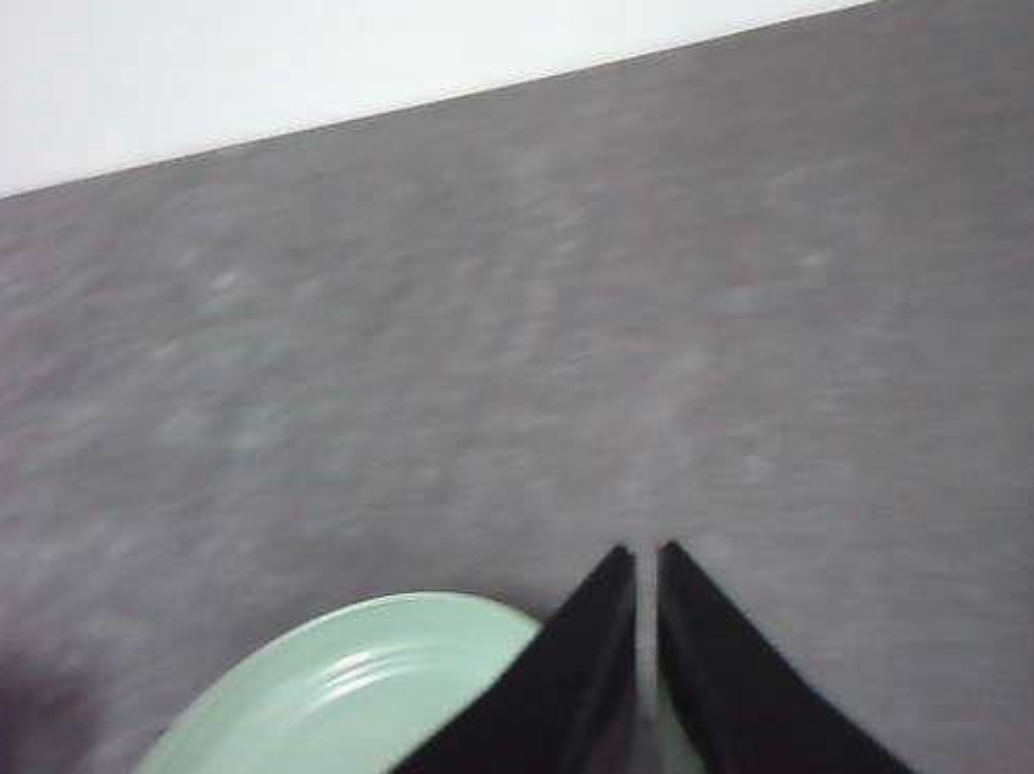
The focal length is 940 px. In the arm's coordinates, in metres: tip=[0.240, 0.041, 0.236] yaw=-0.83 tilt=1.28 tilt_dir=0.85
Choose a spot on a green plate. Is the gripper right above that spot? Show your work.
Green plate: at (300, 728)
Where the gripper would land: below the image
Error right in the image ≈ -0.210 m
Error up in the image ≈ 0.117 m
Image right, in the arm's axes = (cos(yaw), sin(yaw)) = (cos(-0.83), sin(-0.83)) = (0.675, -0.738)
Image up, in the arm's axes = (-sin(yaw), cos(yaw)) = (0.738, 0.675)
Move = error right × image right + error up × image up = -0.210 × (0.675, -0.738) + 0.117 × (0.738, 0.675) = (-0.055, 0.234) m
New position = tip + move = (0.240, 0.041) + (-0.055, 0.234) = (0.185, 0.275) m
Distance to move = √((-0.055)² + 0.234²) = 0.240 m
Lined up (within 0.02 m)? 0.240 ≥ 0.02, so no
